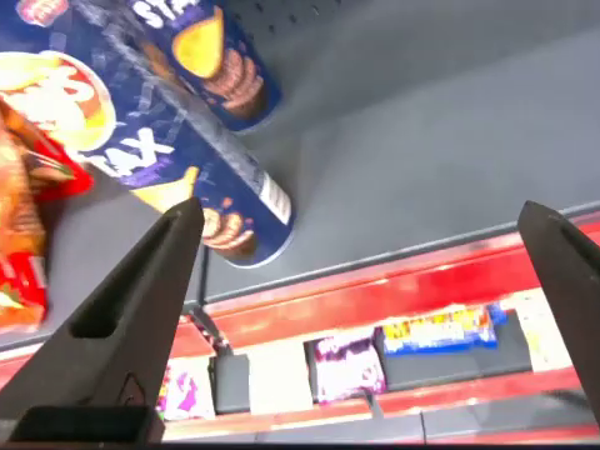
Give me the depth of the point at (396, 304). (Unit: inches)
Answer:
10.2 inches
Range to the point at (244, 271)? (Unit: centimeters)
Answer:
29.7 centimeters
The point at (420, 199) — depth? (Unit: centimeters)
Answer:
26.2 centimeters
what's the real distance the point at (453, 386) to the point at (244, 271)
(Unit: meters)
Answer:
0.421 meters
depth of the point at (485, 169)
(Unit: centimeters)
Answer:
25.2 centimeters
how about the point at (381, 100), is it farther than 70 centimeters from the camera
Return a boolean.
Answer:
false
